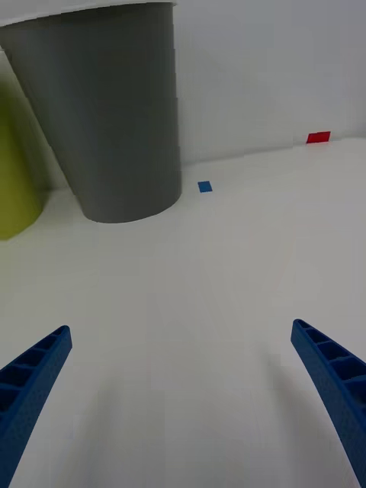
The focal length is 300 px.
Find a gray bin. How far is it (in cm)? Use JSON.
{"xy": [110, 115], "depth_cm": 31.9}
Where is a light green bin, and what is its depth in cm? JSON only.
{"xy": [15, 176], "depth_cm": 39.8}
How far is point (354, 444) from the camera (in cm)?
9.3
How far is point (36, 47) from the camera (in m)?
0.28
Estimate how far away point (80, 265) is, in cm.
33.8
